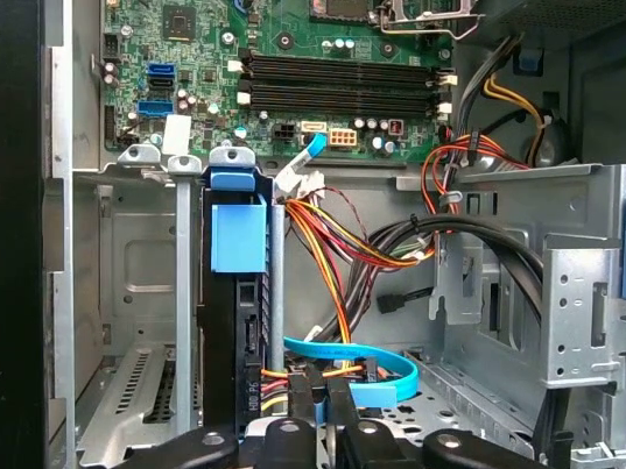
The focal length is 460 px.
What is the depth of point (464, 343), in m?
0.322
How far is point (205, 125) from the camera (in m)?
0.308
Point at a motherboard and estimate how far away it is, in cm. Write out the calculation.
Pixel: (243, 36)
Endpoints: (103, 48), (451, 48)
Apparent size = 451 - 103 = 348 px
Physical size ≈ 24.1 cm
Distance from the camera = focal length × physical size / apparent size = 460 × 24.1 / 348 = 31.9 cm
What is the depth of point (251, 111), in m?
0.313
